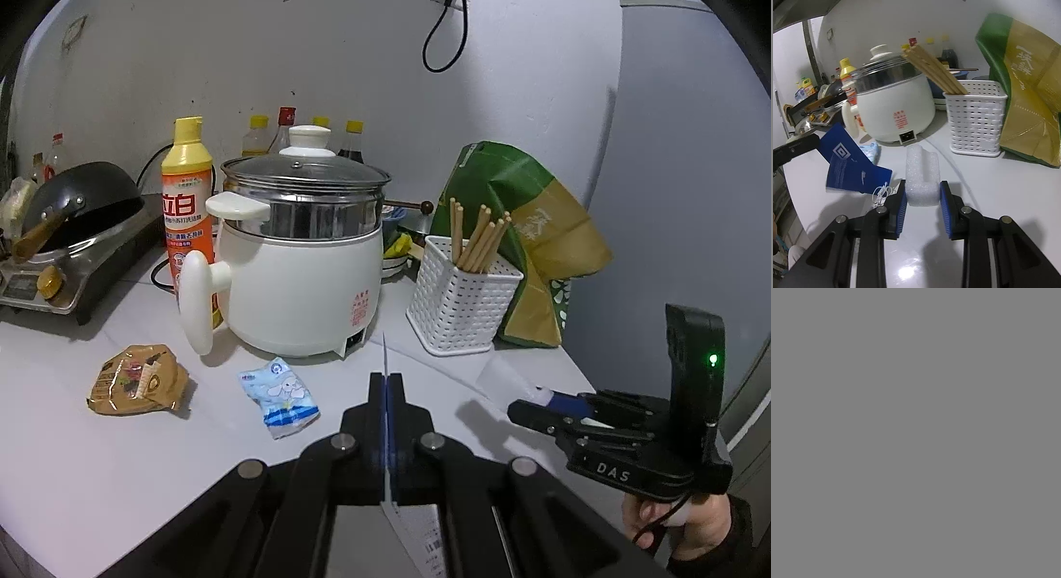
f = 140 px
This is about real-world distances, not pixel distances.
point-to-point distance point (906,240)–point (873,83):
26.3 cm.
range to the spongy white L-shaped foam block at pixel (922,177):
11.1 cm.
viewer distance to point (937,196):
10.4 cm.
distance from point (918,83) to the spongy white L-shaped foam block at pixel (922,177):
20.6 cm.
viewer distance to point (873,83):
23.0 cm.
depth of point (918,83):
25.4 cm.
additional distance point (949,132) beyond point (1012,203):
16.4 cm.
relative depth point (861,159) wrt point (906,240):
3.7 cm.
